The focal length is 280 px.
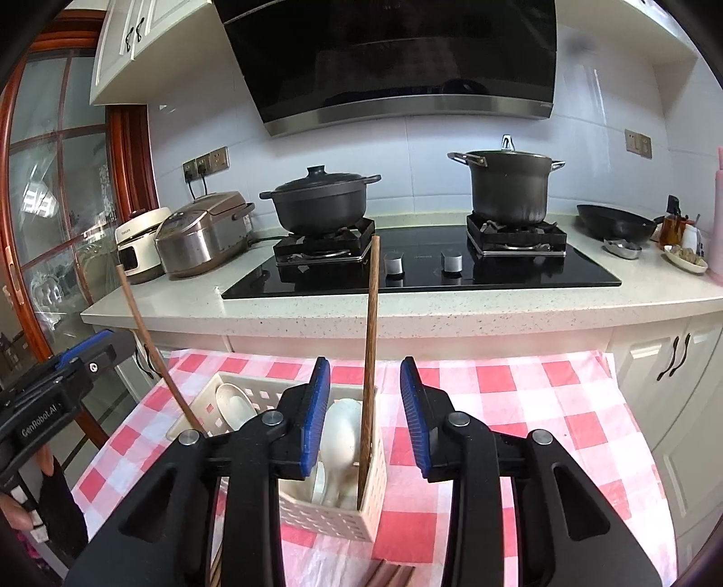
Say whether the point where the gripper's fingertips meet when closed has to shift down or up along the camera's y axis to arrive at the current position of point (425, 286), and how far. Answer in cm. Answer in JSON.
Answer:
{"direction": "up", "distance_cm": 5.7}

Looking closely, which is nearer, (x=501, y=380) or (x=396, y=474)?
(x=396, y=474)

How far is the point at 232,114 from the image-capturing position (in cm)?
81.5

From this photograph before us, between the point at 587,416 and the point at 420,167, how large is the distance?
2.694ft

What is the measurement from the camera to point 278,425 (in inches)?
3.07

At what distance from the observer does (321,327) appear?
414mm

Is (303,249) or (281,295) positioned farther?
(303,249)

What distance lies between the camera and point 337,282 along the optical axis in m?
0.508

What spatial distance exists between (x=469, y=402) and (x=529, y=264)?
1.022ft

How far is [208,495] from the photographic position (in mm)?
56

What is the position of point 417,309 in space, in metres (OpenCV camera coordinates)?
(0.077, 0.015, 0.390)

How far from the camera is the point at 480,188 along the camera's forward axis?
550 mm

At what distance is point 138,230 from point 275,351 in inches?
29.36

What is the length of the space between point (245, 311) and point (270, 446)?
42.6 centimetres

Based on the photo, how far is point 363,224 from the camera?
26.82 inches

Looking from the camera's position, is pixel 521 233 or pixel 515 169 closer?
pixel 515 169

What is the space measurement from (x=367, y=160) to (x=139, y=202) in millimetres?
1113

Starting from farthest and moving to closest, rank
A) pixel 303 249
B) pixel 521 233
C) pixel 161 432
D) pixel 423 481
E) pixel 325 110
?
pixel 325 110, pixel 303 249, pixel 521 233, pixel 161 432, pixel 423 481

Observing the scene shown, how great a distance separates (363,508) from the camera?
0.143 m

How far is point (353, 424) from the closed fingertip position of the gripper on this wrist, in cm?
7.7

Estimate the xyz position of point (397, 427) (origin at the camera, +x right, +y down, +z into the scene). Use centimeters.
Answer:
(4.3, 16.1, 32.0)

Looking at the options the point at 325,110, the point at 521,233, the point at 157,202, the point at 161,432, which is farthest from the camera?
the point at 157,202

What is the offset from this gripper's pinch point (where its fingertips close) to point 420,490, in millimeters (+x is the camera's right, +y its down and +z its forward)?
(58, 162, 107)

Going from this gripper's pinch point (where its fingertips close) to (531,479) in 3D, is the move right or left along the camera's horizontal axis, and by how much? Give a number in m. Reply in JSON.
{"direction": "right", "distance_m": 0.045}

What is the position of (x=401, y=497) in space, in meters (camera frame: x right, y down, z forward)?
(0.040, 0.203, 0.231)

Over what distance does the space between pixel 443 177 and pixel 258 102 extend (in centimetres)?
63.6

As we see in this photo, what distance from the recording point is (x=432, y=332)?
0.384 m
